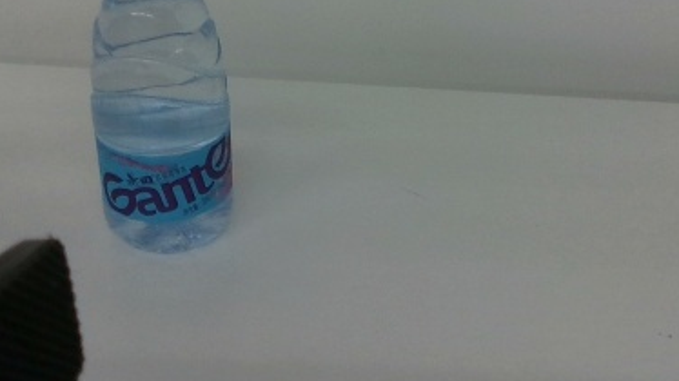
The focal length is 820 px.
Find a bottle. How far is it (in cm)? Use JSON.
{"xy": [162, 118], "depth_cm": 39.6}
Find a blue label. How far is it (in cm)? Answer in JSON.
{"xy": [166, 187], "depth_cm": 40.8}
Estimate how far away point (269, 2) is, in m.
0.635
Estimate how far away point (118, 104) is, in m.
0.395
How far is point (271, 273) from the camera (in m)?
0.417
